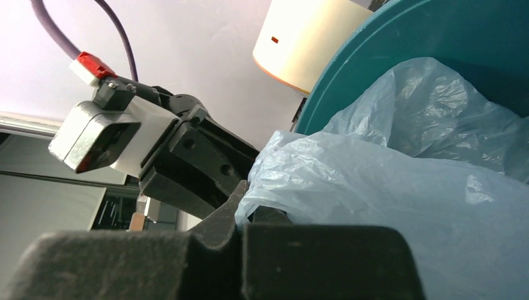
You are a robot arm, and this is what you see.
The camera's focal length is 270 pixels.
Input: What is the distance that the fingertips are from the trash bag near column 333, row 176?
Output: 51 millimetres
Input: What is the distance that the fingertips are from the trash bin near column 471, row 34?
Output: 162 millimetres
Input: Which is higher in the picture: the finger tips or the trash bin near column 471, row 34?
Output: the trash bin near column 471, row 34
